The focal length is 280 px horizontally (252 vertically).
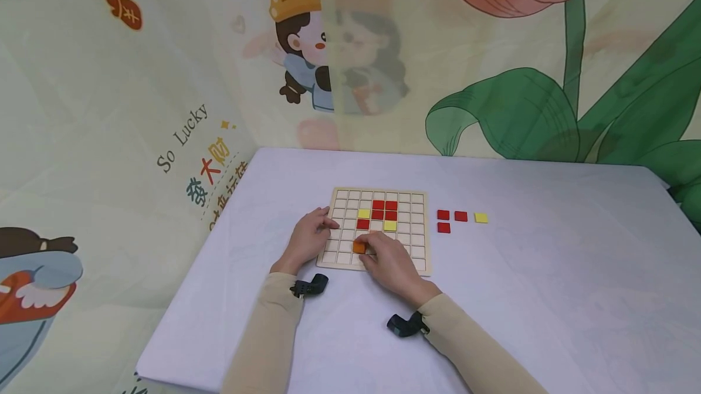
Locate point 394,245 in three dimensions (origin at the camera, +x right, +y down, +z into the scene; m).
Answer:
(0.079, 0.097, 0.491)

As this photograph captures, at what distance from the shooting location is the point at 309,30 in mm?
496

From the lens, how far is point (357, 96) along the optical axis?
23.21 inches

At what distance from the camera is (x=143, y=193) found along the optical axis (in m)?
0.461

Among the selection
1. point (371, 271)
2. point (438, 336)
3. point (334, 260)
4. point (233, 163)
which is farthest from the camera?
point (233, 163)

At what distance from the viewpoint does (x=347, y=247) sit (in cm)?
56.8

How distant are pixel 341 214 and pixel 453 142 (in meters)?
0.342

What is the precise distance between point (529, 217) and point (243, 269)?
1.984 ft

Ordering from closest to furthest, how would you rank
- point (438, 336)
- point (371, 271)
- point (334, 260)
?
1. point (438, 336)
2. point (371, 271)
3. point (334, 260)

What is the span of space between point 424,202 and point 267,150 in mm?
466

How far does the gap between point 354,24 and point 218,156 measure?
443 mm

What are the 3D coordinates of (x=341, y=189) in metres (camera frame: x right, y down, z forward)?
(-0.022, -0.020, 0.668)

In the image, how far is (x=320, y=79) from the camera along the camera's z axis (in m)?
0.577

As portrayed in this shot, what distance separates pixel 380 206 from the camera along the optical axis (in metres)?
0.624

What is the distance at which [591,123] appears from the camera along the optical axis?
0.572 metres

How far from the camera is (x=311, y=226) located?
542mm

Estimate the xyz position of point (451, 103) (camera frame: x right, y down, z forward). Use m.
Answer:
(0.218, -0.222, 0.587)

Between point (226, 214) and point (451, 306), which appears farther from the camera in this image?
point (226, 214)

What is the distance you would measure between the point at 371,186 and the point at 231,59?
419 mm

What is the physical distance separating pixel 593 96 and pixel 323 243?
2.006 ft

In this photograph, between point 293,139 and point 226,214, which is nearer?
point 226,214

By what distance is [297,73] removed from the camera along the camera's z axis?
579 mm

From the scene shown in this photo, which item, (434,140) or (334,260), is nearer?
(334,260)
